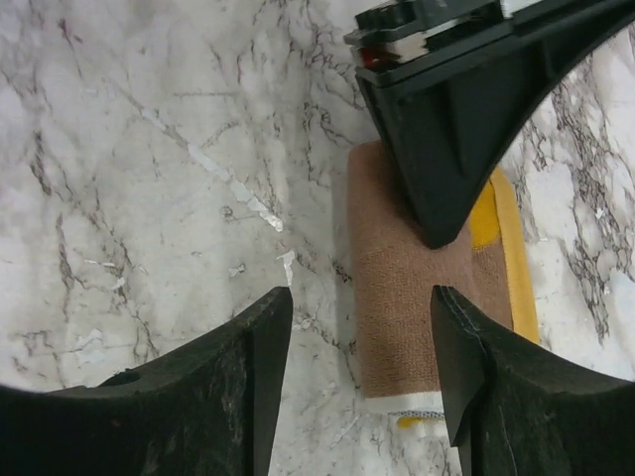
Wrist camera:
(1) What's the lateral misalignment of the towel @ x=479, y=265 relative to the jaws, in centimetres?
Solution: 6.1 cm to the right
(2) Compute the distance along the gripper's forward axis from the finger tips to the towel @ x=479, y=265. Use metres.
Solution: Roughly 0.060 m
